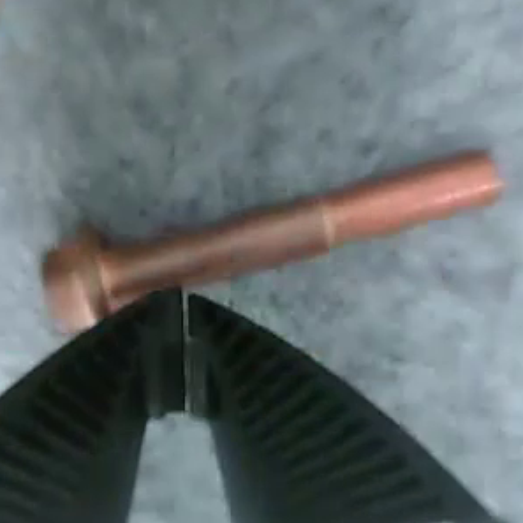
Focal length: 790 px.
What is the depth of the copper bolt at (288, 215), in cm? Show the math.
Real size ≈ 7.9 cm
Opposite edges: (44, 292), (488, 153)
Size in pixels = √((488 − 44)² + (292 − 153)²) = 465 px
Distance from the camera = focal length × real size ÷ size in pixels = 790 × 7.9 ÷ 465 = 13.4 cm
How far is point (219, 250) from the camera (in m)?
0.135
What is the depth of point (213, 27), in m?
0.132
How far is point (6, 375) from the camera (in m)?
0.144
